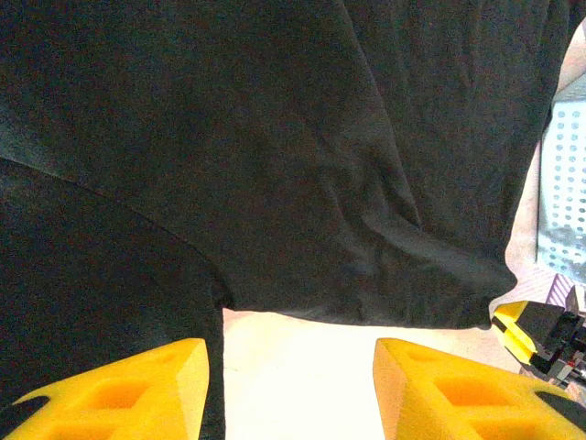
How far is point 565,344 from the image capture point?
39.3cm

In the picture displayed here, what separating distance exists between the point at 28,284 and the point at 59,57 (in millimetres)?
99

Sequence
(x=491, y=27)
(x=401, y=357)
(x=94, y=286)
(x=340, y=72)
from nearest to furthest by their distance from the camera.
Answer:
(x=401, y=357) < (x=94, y=286) < (x=340, y=72) < (x=491, y=27)

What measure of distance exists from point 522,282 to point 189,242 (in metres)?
0.563

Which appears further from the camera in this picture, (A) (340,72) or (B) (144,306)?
(A) (340,72)

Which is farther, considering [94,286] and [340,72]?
[340,72]

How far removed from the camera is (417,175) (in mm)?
325

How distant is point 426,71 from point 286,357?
10.37 inches

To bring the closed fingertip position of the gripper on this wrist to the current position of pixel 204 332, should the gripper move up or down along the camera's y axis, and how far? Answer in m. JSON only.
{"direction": "down", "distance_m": 0.027}

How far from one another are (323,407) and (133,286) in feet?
0.713

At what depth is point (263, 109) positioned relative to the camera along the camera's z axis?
0.217 m

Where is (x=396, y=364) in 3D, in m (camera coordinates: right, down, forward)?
(0.023, 0.030, 0.075)

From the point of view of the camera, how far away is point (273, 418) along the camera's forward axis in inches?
10.96

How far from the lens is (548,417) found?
56 millimetres

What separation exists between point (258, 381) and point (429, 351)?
0.207 m

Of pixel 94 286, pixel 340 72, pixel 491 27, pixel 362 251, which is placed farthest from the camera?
pixel 491 27

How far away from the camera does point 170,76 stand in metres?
0.180

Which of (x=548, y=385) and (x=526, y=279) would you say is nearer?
(x=548, y=385)

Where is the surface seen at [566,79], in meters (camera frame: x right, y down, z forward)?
(0.390, -0.198, 0.498)

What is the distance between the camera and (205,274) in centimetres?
20.2

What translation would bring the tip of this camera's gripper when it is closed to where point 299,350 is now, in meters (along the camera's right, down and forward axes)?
(0.009, 0.066, 0.189)

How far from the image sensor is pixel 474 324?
0.448 m

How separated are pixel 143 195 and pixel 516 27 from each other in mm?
433

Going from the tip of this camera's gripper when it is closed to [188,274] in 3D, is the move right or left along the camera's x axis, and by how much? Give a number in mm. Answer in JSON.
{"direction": "left", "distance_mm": 55}

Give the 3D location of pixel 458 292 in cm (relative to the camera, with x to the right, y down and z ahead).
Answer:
(19.6, 8.2, 41.1)

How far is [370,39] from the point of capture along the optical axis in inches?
10.10

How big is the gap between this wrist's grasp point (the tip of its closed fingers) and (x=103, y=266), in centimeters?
12.0
